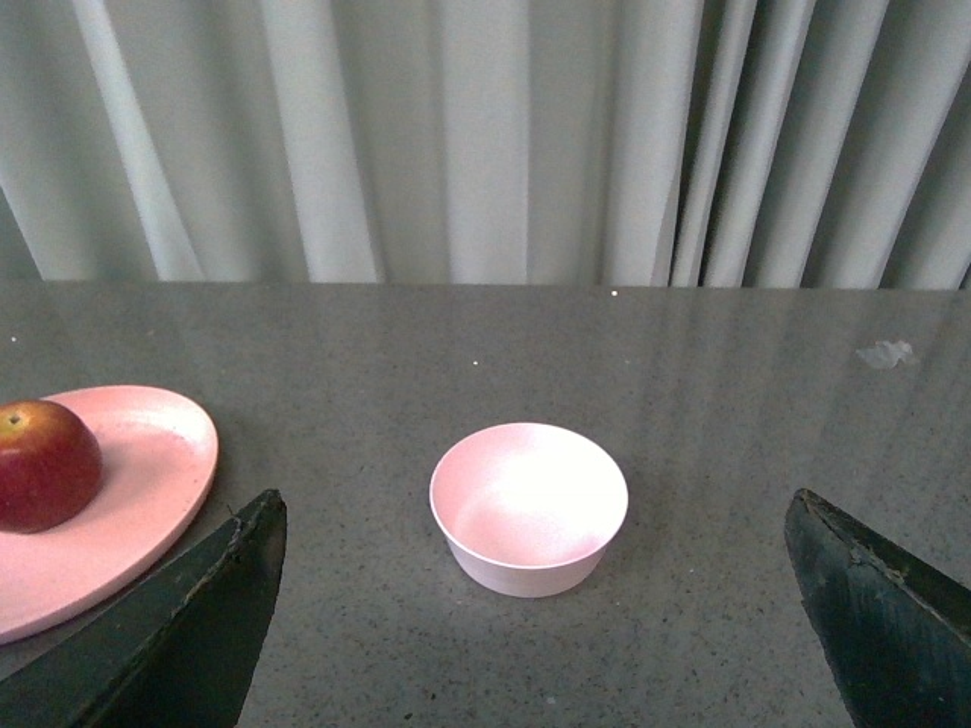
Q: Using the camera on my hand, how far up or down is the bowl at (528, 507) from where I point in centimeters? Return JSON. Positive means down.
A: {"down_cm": 22.5}
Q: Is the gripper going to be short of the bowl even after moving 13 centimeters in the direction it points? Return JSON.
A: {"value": true}
